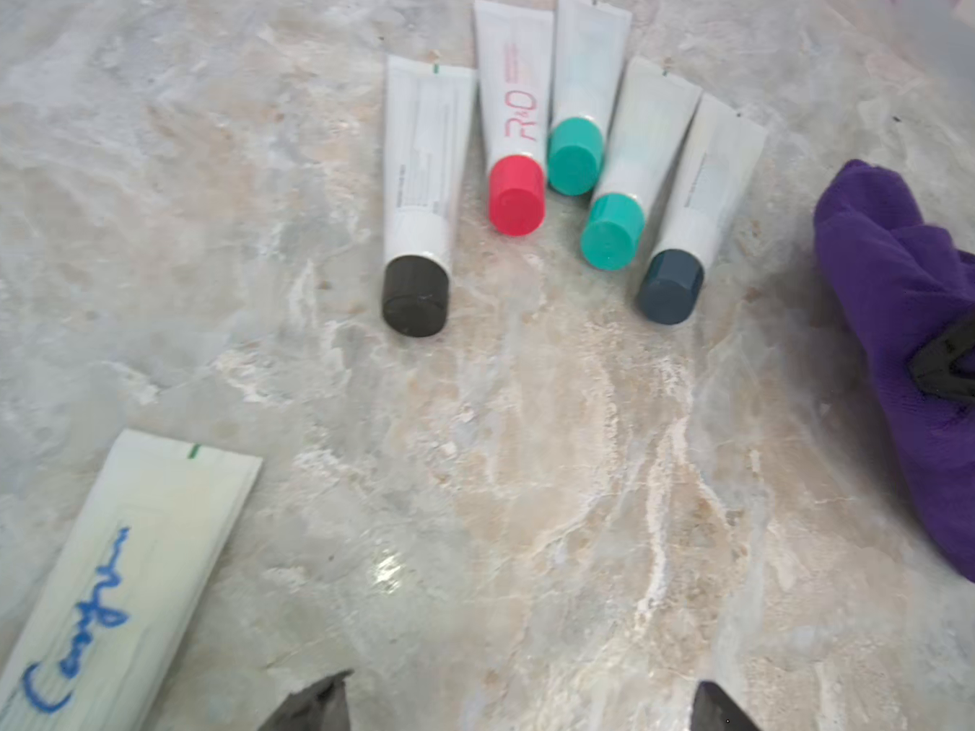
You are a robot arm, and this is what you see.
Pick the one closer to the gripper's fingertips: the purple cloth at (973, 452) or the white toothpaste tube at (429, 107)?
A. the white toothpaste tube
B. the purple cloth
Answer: B
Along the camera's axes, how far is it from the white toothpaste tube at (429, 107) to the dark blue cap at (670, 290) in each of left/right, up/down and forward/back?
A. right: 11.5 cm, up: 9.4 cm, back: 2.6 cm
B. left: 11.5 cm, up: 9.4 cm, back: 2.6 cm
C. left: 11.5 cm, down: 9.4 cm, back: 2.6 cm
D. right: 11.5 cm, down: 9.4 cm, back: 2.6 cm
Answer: D
